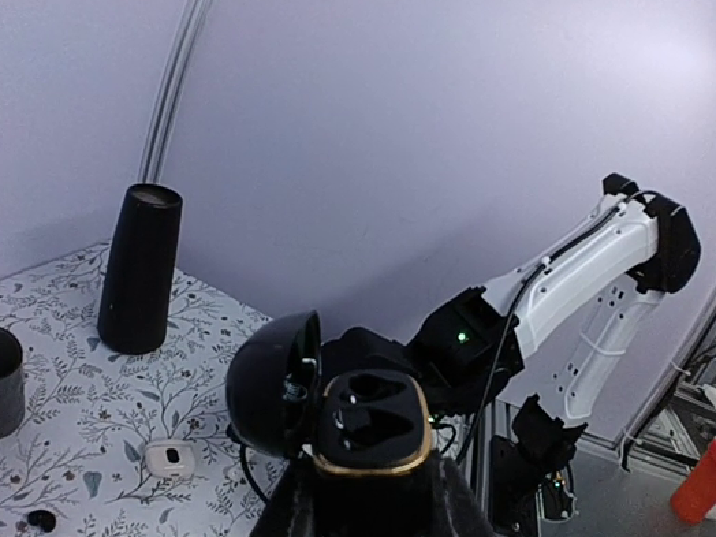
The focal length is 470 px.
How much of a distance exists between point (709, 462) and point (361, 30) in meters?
0.910

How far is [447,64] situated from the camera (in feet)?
2.134

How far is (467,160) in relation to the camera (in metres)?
0.684

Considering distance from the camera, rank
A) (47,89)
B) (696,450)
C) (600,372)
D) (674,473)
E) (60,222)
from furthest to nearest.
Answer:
(696,450), (674,473), (60,222), (47,89), (600,372)

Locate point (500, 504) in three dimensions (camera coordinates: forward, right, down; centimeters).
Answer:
(53.5, 18.2, 30.9)

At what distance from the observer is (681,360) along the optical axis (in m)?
0.659

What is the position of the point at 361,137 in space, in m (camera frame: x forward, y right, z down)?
(0.716, 0.005, -0.207)

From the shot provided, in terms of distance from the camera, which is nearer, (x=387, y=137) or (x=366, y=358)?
(x=366, y=358)

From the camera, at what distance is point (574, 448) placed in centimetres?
51.4

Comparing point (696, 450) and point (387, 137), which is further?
point (696, 450)

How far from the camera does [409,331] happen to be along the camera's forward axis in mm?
785

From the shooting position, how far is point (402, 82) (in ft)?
2.217

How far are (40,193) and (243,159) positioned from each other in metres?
0.350

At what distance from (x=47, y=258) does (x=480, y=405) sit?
686 millimetres

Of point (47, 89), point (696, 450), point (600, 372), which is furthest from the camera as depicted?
point (696, 450)

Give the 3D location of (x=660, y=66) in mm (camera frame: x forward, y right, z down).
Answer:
(560, 463, -303)

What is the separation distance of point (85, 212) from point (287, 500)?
78.6 centimetres

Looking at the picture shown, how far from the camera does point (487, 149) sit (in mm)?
672

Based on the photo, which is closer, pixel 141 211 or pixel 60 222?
pixel 141 211

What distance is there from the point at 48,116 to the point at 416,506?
2.263 ft

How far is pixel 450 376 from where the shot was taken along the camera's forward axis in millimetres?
364

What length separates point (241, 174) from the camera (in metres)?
0.787

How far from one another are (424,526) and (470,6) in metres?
0.715
